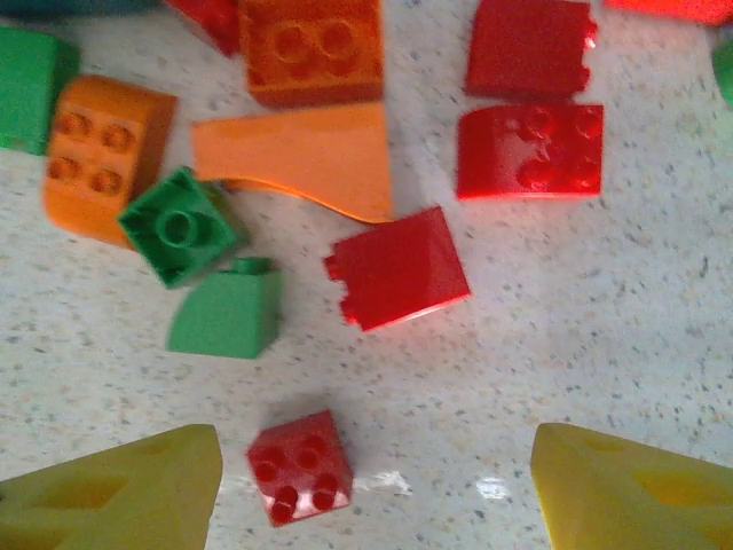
- Looking from the camera, should the label 'the red lego brick @ column 401, row 269 is on the right of the small green brick @ column 39, row 63' be rejected?
- no
- After rotating the image 180 degrees, is the red lego brick @ column 401, row 269 on the right or left of the green lego @ column 181, row 224?
- left
- In the camera's view, which way would the green lego @ column 181, row 224 need to slide to line up with the small green brick @ column 39, row 63: right or left?
- left
